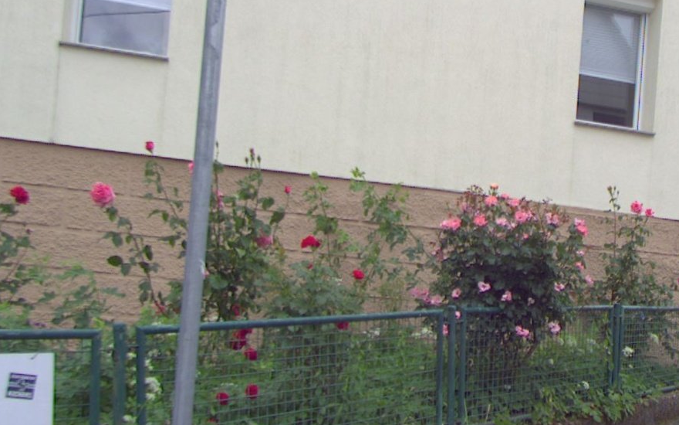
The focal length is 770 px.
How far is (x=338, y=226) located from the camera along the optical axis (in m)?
6.12

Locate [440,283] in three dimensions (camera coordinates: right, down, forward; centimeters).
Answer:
(72, 49, 540)

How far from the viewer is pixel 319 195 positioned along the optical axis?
600cm

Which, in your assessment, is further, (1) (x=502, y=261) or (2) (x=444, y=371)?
(1) (x=502, y=261)

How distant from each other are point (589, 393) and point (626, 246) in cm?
154

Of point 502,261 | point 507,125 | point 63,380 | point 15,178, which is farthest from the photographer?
point 507,125

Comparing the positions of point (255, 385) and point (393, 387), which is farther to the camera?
point (393, 387)

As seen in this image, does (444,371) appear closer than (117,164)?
Yes

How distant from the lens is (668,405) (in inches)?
249

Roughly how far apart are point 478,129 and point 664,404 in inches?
122

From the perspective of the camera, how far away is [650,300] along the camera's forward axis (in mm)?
6533

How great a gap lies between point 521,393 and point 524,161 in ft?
10.3

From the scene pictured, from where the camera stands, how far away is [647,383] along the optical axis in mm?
6307

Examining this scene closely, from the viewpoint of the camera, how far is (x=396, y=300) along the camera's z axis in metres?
6.75

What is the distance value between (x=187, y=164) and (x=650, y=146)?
15.2 feet

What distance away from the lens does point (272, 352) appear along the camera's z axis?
13.7 ft

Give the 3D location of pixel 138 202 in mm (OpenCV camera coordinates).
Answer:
(-1763, -73, 7219)

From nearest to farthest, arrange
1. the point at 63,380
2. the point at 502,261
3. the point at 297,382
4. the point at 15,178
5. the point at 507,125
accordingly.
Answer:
the point at 63,380
the point at 297,382
the point at 502,261
the point at 15,178
the point at 507,125

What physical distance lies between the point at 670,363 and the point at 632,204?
5.36 feet

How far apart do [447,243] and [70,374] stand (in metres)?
2.47

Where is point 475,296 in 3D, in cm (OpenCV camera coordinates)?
(94, 55, 516)

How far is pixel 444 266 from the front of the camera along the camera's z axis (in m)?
5.08

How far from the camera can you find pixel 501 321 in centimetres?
493
